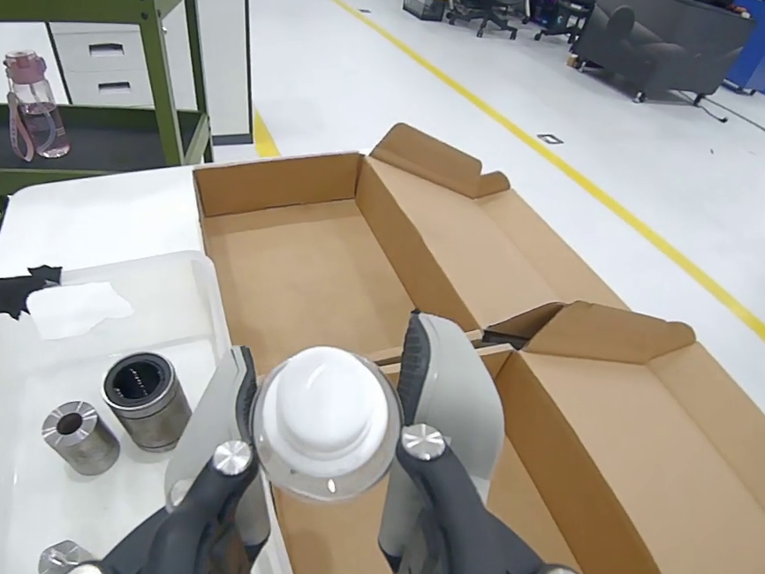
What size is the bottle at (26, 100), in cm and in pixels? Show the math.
Real span ~ 21.6 cm
Opposite edges: (12, 52), (44, 157)
Apparent span = sqrt((44 - 12)**2 + (157 - 52)**2) = 110 px
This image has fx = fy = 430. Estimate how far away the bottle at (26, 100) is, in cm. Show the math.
Distance = focal length * real span / apparent span = 430 * 21.6 / 110 = 84.4 cm
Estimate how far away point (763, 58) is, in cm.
308.7
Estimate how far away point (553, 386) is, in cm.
33.0
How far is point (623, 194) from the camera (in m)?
1.910
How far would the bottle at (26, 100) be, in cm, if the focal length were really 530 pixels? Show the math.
Distance = focal length * real span / apparent span = 530 * 21.6 / 110 = 104.1 cm
